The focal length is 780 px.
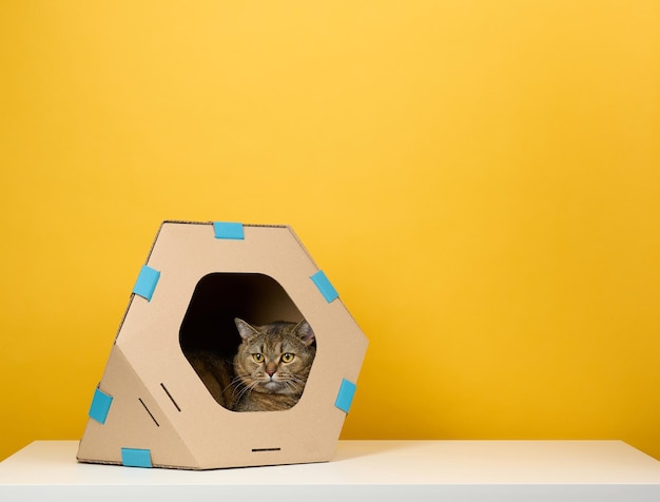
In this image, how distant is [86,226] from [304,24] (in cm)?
66

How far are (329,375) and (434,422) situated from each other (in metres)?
0.51

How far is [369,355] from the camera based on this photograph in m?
1.75

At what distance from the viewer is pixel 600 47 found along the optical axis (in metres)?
1.79

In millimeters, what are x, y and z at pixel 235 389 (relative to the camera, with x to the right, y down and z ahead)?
(-184, 270, 1519)

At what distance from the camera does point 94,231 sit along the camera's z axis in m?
1.71

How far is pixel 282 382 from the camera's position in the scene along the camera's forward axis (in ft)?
4.86

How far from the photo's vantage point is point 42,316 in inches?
66.8

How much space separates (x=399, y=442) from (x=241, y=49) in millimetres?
925

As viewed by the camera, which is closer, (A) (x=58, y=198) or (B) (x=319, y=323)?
(B) (x=319, y=323)

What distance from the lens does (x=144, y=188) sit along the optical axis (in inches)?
67.6

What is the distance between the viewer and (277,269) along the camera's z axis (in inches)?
52.4

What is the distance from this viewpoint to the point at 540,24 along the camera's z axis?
179 centimetres

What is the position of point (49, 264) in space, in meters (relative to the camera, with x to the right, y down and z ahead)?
(-0.61, 0.03, 1.70)

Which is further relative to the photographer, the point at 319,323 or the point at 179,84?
the point at 179,84

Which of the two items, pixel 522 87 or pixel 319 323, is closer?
pixel 319 323

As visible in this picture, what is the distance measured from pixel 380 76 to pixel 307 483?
0.97m

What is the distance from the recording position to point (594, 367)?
1761 mm

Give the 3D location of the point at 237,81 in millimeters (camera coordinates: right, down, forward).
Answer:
(-206, -379, 1742)

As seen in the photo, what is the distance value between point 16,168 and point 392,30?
890mm

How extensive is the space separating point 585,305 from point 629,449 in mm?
351
